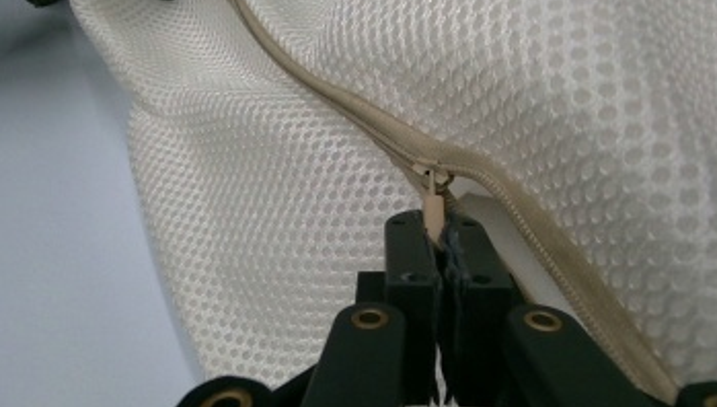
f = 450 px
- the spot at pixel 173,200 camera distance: 18 cm
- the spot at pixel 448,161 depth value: 12 cm
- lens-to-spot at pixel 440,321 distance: 8 cm
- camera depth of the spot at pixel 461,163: 11 cm
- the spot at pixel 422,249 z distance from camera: 9 cm
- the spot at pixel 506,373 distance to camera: 7 cm
